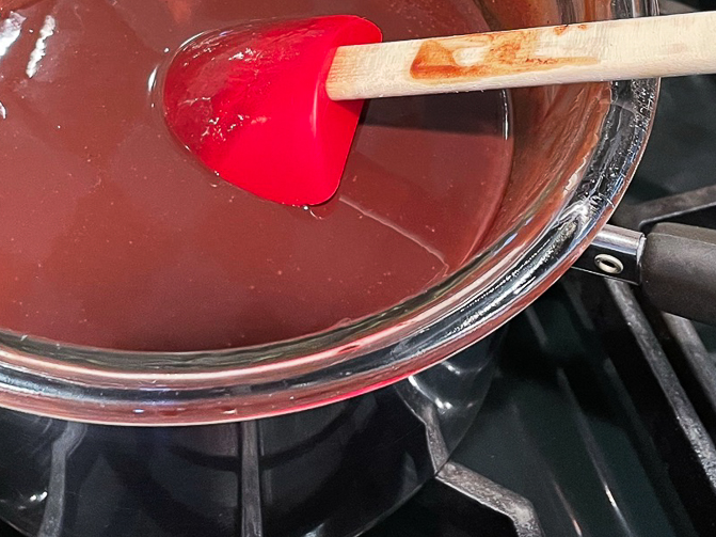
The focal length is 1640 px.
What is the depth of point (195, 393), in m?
0.360
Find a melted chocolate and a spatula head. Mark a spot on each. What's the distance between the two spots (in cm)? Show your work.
Melted chocolate: pixel (113, 143), depth ~ 45.7 cm
Spatula head: pixel (268, 106), depth ~ 44.2 cm
Gap across the image ~ 4.4 cm
Depth gap = 45.7 - 44.2 = 1.5 cm
Distance = sqrt(gap across the image**2 + depth gap**2) = sqrt(4.4**2 + 1.5**2) = 4.6 cm
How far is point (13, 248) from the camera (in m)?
0.440
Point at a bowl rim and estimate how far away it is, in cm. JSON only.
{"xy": [105, 368], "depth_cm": 36.4}
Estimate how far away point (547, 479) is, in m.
0.463
